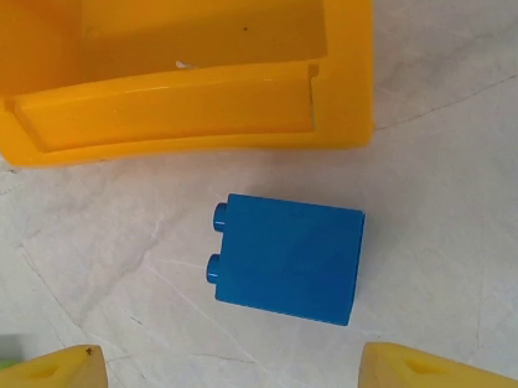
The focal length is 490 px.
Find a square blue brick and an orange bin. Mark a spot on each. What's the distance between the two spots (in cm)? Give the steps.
Square blue brick: at (288, 259), depth ≈ 13.7 cm
Orange bin: at (82, 16), depth ≈ 18.9 cm
Difference in the image plane ≈ 11.3 cm
Depth difference = 18.9 - 13.7 = 5.2 cm
Distance = √(difference in the image plane² + depth difference²) = √(11.3² + 5.2²) = 12.4 cm
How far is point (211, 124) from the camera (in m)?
0.144
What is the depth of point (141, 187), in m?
0.186
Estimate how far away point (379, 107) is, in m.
0.162
